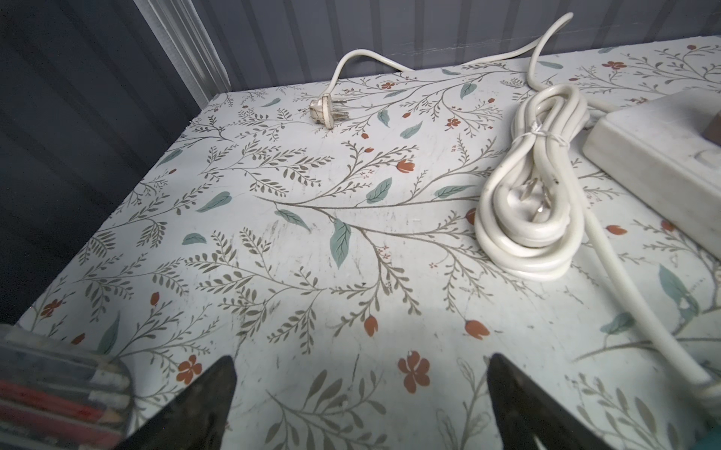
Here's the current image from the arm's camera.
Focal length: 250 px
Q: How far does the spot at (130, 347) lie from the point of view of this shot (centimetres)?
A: about 16.1 centimetres
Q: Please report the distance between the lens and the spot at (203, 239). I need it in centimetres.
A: about 20.7 centimetres
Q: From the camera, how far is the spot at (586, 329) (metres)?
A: about 0.128 metres
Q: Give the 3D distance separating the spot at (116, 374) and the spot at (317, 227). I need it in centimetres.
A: about 13.9 centimetres
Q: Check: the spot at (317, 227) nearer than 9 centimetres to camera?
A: no
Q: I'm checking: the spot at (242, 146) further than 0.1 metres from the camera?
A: yes
